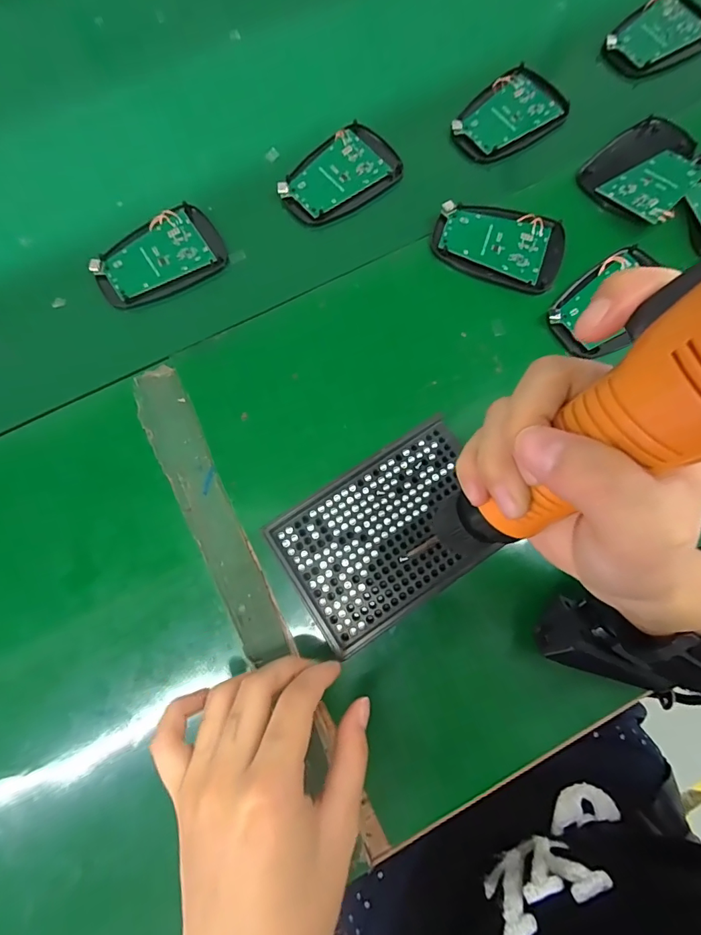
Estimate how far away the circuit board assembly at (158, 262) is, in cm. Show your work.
Edges: (102, 293), (214, 227)
Actual span ≈ 10.0 cm
Apparent span = √((214 - 102)² + (293 - 227)²) = 130 px
Focal length ≈ 440 px
Depth = focal length × actual span / apparent span = 440 × 10.0 / 130 = 33.8 cm
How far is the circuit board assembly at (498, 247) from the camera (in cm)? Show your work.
Edges: (435, 224), (561, 263)
Actual span ≈ 10.0 cm
Apparent span = √((561 - 435)² + (263 - 224)²) = 132 px
Depth = focal length × actual span / apparent span = 440 × 10.0 / 132 = 33.3 cm
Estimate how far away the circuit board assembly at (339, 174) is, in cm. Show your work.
Edges: (292, 214), (385, 142)
Actual span ≈ 9.5 cm
Apparent span = √((385 - 292)² + (214 - 142)²) = 118 px
Depth = focal length × actual span / apparent span = 440 × 9.5 / 118 = 35.4 cm
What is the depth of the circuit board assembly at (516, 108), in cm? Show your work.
Edges: (467, 155), (549, 84)
Actual span ≈ 9.1 cm
Apparent span = √((549 - 467)² + (155 - 84)²) = 108 px
Depth = focal length × actual span / apparent span = 440 × 9.1 / 108 = 37.1 cm
